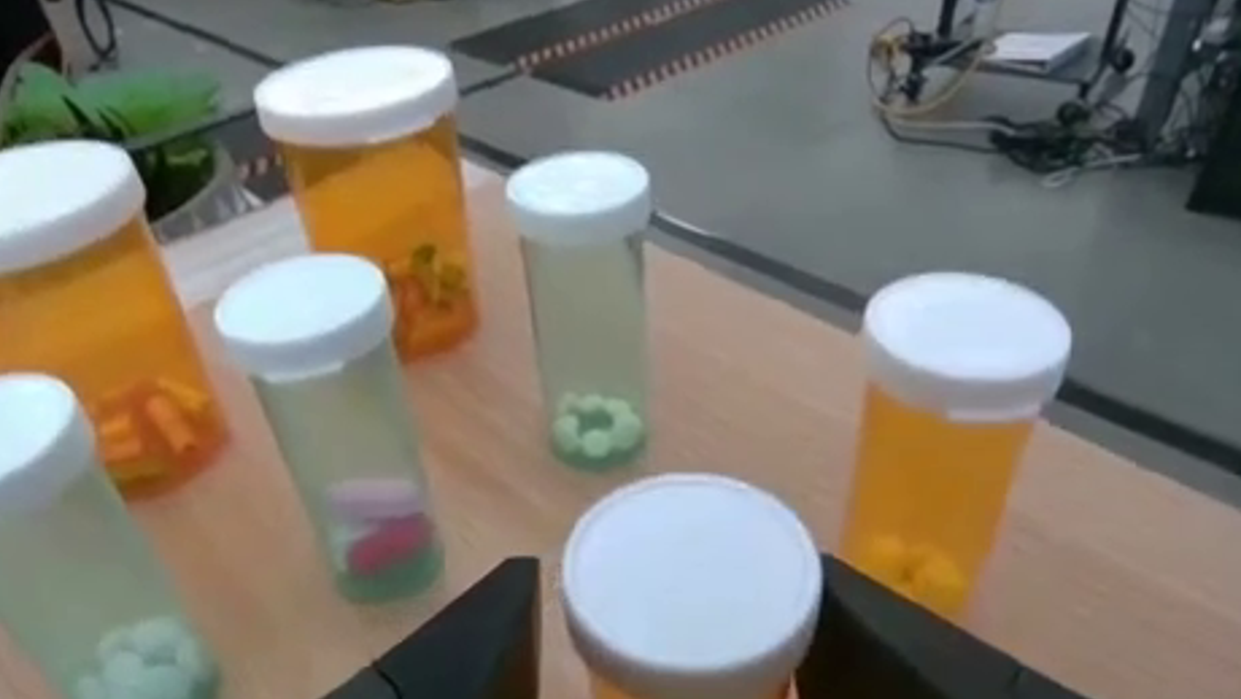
To slide the round white cap located at <967, 336> away from the centre of the photo, which side of it should I push, right or left?
left
Which has less clearance from the photo's bottom edge, the small orange bottle located at <691, 560> or the round white cap located at <967, 336>?
the small orange bottle
In the camera image, the small orange bottle located at <691, 560> is present on which side of the round white cap located at <967, 336>: right or left?
left
